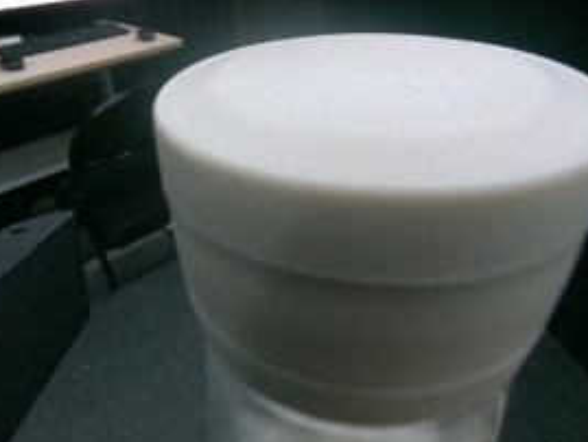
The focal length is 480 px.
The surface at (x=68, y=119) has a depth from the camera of 2.04m.
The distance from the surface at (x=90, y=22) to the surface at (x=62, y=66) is 0.55m.
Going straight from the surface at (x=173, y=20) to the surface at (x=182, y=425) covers 1.79m.
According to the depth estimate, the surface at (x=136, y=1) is 2.07m from the camera.
